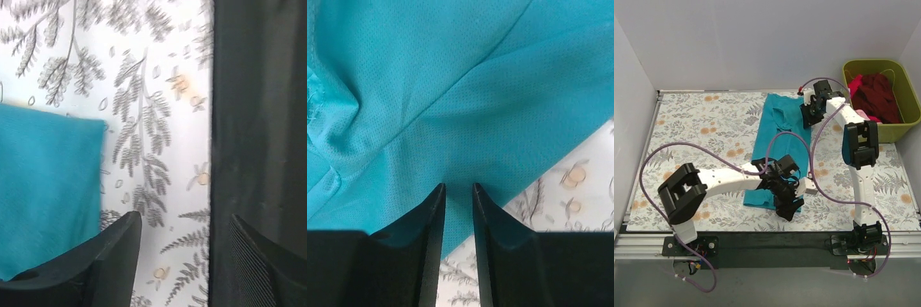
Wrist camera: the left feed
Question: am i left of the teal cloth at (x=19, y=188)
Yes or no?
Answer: No

